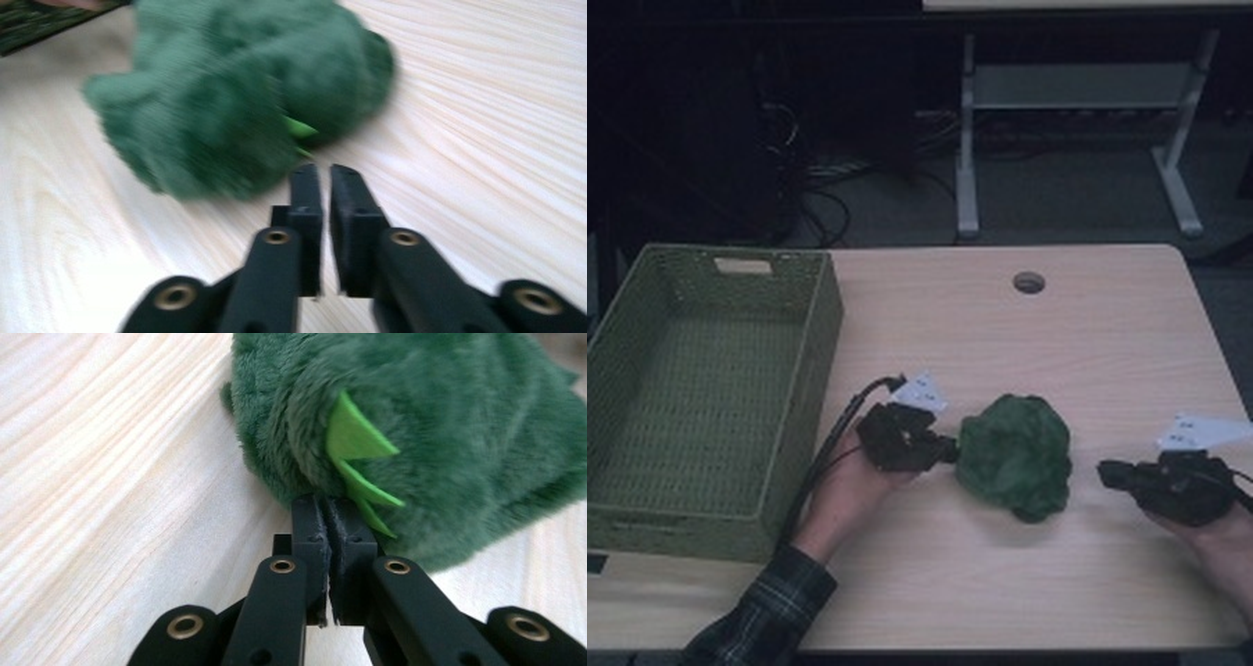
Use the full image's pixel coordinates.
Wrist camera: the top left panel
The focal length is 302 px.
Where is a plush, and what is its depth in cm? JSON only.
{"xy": [227, 104], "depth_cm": 12.6}
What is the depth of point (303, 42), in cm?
14.3
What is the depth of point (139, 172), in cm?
14.3
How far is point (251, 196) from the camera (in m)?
0.16
